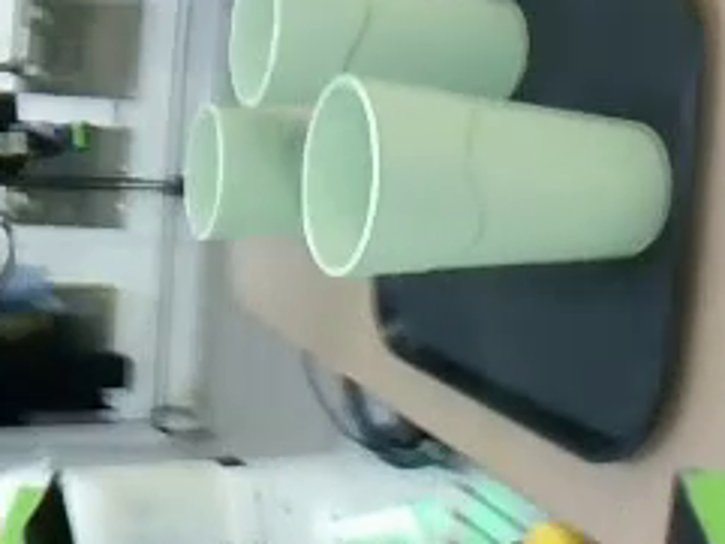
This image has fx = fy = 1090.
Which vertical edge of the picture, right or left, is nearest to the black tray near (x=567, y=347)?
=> right
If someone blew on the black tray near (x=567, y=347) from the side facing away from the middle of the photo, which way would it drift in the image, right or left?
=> left
